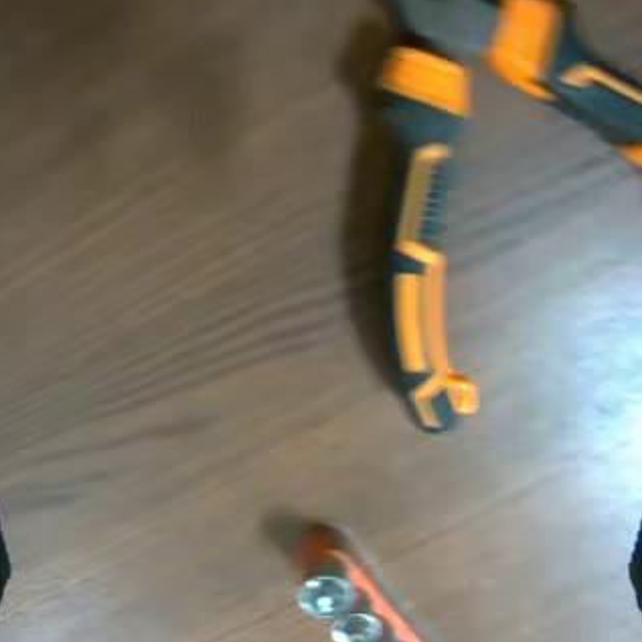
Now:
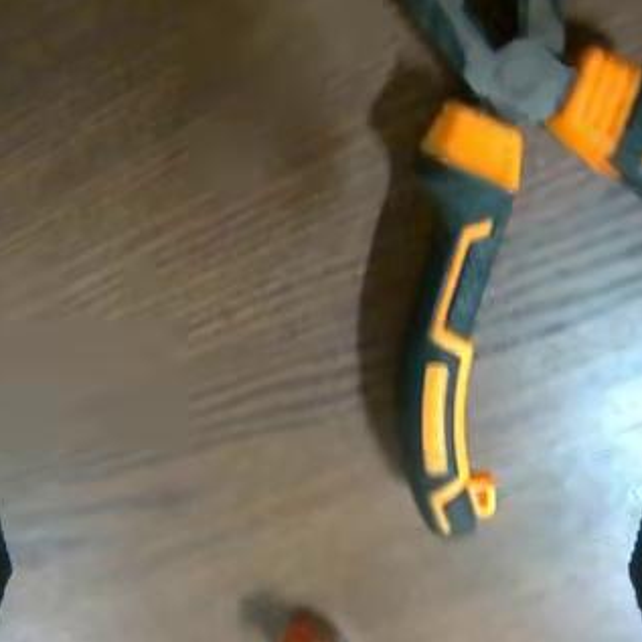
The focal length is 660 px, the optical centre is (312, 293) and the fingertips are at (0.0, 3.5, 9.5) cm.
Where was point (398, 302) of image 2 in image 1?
[375, 227]
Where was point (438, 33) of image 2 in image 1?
out of view
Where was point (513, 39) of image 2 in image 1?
out of view
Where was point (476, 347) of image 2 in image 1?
[447, 264]
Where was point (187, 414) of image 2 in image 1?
[197, 347]
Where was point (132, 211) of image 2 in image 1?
[137, 168]
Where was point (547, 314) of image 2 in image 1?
[506, 232]
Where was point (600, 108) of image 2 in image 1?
[526, 40]
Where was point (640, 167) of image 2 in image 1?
[564, 86]
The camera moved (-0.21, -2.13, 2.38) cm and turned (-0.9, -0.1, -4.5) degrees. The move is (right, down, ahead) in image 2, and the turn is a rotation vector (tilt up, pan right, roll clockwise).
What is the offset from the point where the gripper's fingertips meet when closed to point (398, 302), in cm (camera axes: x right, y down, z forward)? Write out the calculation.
In image 1: (375, 227)
Lens distortion: small
Without the rotation = (375, 227) rotated by (0.9, 0.1, 4.5) degrees = (382, 222)
Shift in y = 222 − 302 = -80 px
Pixels from centre = 222 − 293 = -71 px
Depth = (focal length × move down − pixels from centre × move ahead) ÷ shift = (660 × (-2.13) − (-71) × 2.38) ÷ (-80) = (-1405.8 − (-168.98)) ÷ (-80) = -1236.82 ÷ (-80) = 15.5 cm
Right of the camera = (x − centre x) × depth ÷ focal length = (398 − 312) × 15.5 ÷ 660 = 2.0 cm
Down from the camera = (y − centre y) × depth ÷ focal length = (302 − 293) × 15.5 ÷ 660 = 0.2 cm
From the fingertips = (right, down, depth) − fingertips = (2.0, 0.2, 15.5) − (0.0, 3.5, 9.5) = (2.0, -3.3, 6.0) cm
Would closing now pinch that exact spot? no
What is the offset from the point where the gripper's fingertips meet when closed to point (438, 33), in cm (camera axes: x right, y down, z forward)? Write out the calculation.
In image 1: out of view, so can't triangulate
Depth ≈ 12.9 cm
Right of the camera = (x − centre x) × depth ÷ focal length = (438 − 312) × 12.9 ÷ 660 = 2.5 cm
Down from the camera = (y − centre y) × depth ÷ focal length = (33 − 293) × 12.9 ÷ 660 = -5.1 cm
From the fingertips = (right, down, depth) − fingertips = (2.5, -5.1, 12.9) − (0.0, 3.5, 9.5) = (2.5, -8.6, 3.4) cm
Would closing now pinch that exact spot? no
